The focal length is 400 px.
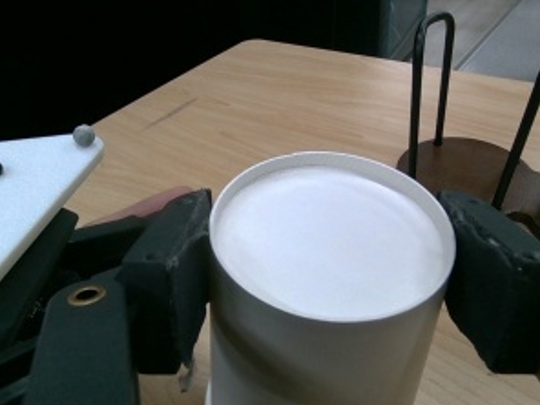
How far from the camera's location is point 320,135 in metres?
0.409

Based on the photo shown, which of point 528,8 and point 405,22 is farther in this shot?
point 528,8

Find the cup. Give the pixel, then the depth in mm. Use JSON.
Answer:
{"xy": [329, 225], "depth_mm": 89}

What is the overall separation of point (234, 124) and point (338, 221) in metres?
0.375

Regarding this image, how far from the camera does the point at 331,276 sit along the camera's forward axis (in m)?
0.078

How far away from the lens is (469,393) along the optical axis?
20.4cm

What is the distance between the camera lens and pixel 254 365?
8.1cm

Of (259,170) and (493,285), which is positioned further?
(259,170)

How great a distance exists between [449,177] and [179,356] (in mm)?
296

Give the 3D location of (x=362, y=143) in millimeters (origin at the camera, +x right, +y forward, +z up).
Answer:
(92, 389, 59)

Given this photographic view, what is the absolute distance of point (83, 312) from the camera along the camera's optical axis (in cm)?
6.4

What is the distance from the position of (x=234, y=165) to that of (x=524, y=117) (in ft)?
0.809

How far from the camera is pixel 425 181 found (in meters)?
0.315

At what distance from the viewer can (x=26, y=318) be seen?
0.114 metres

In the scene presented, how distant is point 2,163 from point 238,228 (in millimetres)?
72

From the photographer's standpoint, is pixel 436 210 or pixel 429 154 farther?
pixel 429 154

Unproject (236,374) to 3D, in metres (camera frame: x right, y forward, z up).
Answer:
(-0.007, 0.087, -0.037)

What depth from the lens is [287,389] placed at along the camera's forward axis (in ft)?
0.258
